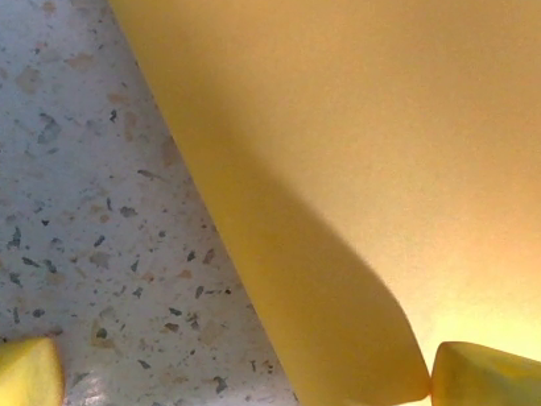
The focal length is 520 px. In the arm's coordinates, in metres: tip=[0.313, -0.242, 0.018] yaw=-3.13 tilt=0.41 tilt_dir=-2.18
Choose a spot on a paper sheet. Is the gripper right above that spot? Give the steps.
Paper sheet: at (366, 41)
Where the gripper would land: (233, 348)
Gap right in the picture ~ 0.023 m
Gap up in the picture ~ 0.058 m
Picture right, in the arm's axes = (cos(yaw), sin(yaw)) = (cos(-3.13), sin(-3.13)) = (-1.000, -0.012)
Picture up, in the arm's axes = (-sin(yaw), cos(yaw)) = (0.012, -1.000)
Move = gap right * picture right + gap up * picture up = 0.023 * (-1.000, -0.012) + 0.058 * (0.012, -1.000) = (-0.022, -0.058) m
Goal = tip + move = (0.313, -0.242) + (-0.022, -0.058) = (0.291, -0.300) m
Length of the move = sqrt((-0.022)**2 + (-0.058)**2) = 0.062 m
Lined up (within 0.02 m)? 0.062 >= 0.02, so no
